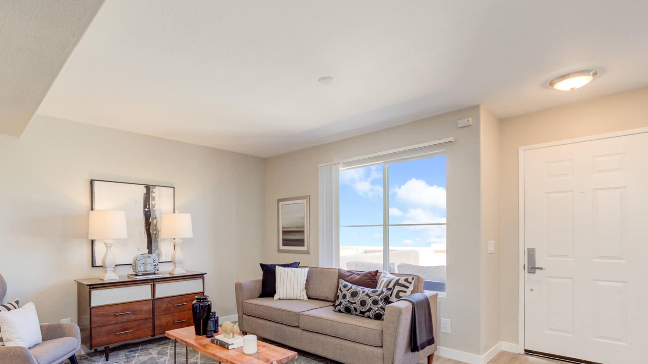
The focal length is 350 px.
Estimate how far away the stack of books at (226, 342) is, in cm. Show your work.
Endpoints: (210, 340), (243, 343)
Physical size ~ 24.4 cm
Apparent size = sqrt((243 - 210)**2 + (343 - 340)**2) = 33 px
Distance from the camera = focal length * physical size / apparent size = 350 * 24.4 / 33 = 258.8 cm
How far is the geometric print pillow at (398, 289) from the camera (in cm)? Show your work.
Endpoints: (376, 286), (414, 286)
Physical size ~ 35.0 cm
Apparent size = 414 - 376 = 38 px
Distance from the camera = focal length * physical size / apparent size = 350 * 35.0 / 38 = 322.4 cm
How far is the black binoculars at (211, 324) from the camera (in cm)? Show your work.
Endpoints: (213, 311), (211, 337)
Physical size ~ 21.2 cm
Apparent size = sqrt((213 - 211)**2 + (337 - 311)**2) = 26 px
Distance from the camera = focal length * physical size / apparent size = 350 * 21.2 / 26 = 285.4 cm
